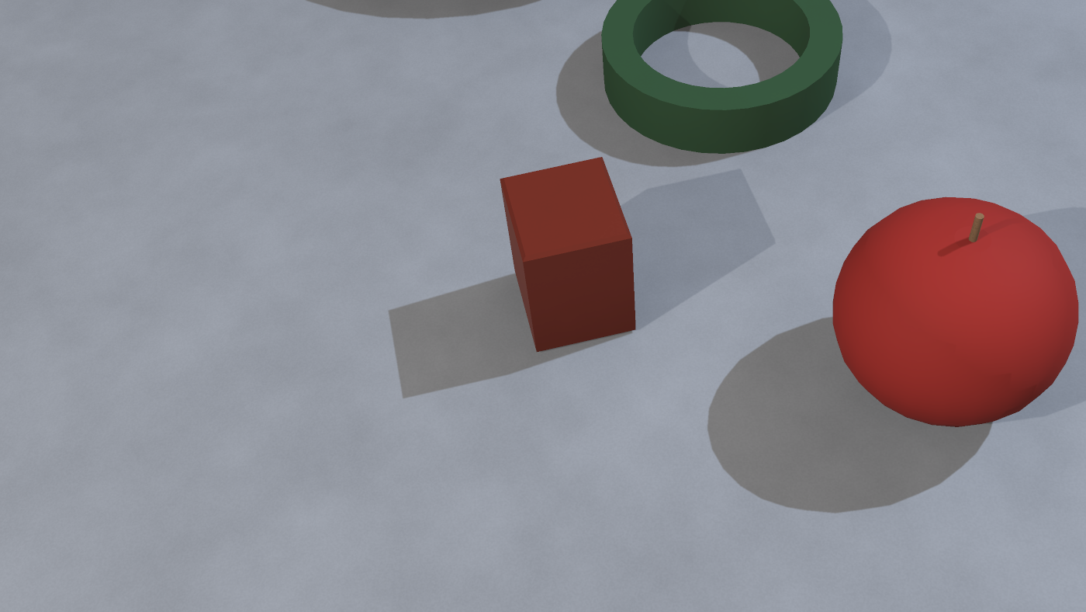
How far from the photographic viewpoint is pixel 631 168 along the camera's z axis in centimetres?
48.0

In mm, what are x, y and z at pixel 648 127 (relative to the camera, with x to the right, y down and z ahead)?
(45, -76, 487)

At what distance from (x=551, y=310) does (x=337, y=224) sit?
0.12 meters

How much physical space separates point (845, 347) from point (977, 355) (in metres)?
0.04

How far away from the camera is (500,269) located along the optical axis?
0.45m

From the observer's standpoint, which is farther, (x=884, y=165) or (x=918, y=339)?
(x=884, y=165)

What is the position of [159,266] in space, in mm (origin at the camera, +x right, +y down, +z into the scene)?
(-157, -16, 469)

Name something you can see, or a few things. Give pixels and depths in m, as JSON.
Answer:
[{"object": "block", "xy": [570, 253], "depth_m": 0.385}]

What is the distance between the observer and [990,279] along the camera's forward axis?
34.0cm

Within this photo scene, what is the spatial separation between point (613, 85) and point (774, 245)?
104mm

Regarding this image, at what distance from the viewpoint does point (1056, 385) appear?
394 mm

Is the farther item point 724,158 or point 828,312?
point 724,158

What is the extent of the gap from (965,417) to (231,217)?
0.30 meters

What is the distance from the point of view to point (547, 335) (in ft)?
1.36

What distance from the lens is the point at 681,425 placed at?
0.40 m

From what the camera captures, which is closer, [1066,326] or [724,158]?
[1066,326]

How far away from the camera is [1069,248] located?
1.419 ft

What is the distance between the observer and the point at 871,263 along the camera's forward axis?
36.0 cm
